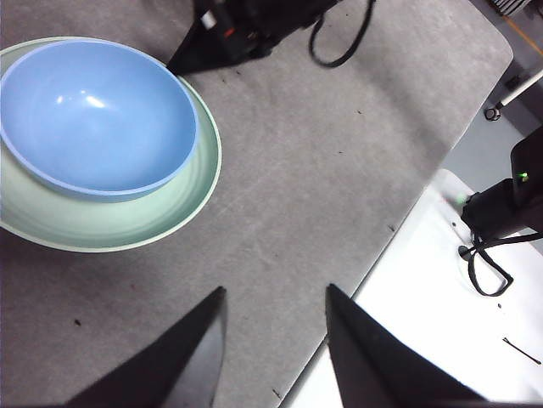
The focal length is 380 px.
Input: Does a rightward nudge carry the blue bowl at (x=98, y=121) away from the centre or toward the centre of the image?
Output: toward the centre
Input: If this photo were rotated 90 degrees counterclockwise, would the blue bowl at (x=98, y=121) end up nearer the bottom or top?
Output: bottom
